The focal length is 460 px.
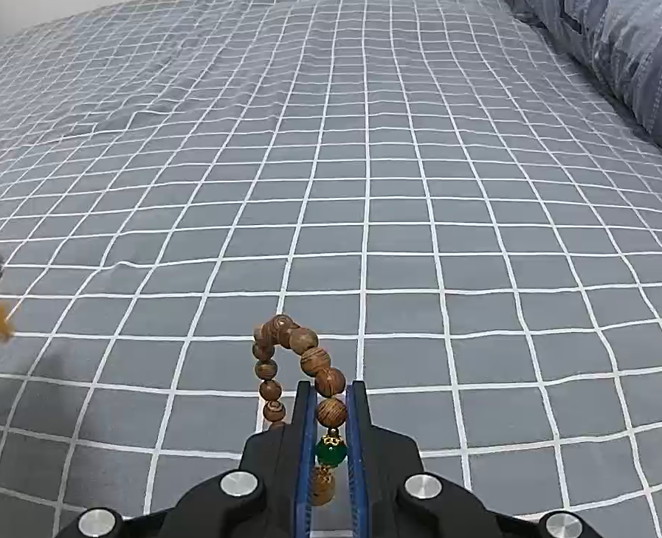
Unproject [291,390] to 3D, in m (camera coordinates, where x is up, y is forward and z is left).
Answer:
(-0.060, 0.217, 0.019)

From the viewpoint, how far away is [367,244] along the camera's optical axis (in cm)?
32.2

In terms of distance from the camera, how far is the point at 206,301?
0.28 m

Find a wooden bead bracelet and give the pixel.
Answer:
(298, 359)

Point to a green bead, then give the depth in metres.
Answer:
(331, 454), 0.113 metres

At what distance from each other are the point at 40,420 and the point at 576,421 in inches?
11.65

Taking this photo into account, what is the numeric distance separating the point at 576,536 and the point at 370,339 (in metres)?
0.20

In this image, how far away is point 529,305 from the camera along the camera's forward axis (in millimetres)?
269

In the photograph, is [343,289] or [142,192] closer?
[343,289]

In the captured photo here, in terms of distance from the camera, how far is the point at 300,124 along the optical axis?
0.50 meters

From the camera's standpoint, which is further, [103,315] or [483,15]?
[483,15]

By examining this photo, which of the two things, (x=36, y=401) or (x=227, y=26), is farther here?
(x=227, y=26)

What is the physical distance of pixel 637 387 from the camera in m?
0.21

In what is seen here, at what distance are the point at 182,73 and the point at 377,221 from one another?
49.0 cm

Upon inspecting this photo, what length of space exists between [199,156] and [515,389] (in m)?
0.37

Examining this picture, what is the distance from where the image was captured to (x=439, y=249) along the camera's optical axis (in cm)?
31.5

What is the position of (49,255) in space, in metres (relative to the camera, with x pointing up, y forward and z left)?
(0.013, 0.323, 0.232)

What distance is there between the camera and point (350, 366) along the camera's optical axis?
0.24 meters

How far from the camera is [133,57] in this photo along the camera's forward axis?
735 mm
